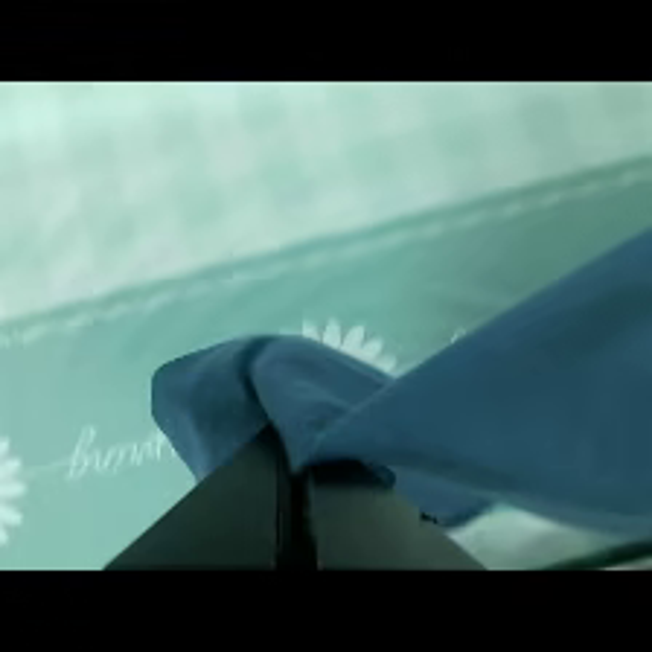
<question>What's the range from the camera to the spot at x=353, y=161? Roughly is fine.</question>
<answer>~61 cm</answer>
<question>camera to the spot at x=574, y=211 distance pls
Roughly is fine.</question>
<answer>~60 cm</answer>
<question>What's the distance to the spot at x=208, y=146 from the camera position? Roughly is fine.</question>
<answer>~62 cm</answer>
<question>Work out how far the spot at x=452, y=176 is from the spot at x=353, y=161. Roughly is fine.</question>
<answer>~9 cm</answer>
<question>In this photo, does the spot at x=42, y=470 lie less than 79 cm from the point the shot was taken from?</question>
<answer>yes</answer>
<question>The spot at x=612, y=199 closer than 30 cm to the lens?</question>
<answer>no</answer>
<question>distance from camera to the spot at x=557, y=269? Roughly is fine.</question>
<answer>~58 cm</answer>
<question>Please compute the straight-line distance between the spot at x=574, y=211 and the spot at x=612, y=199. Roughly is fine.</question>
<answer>~3 cm</answer>
